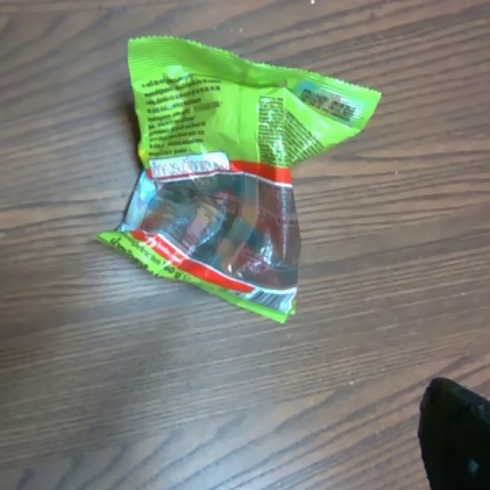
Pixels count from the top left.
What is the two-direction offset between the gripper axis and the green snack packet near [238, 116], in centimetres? Move 3.2 cm to the right and 2.9 cm up.
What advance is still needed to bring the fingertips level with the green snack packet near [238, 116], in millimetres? 183 mm forward.
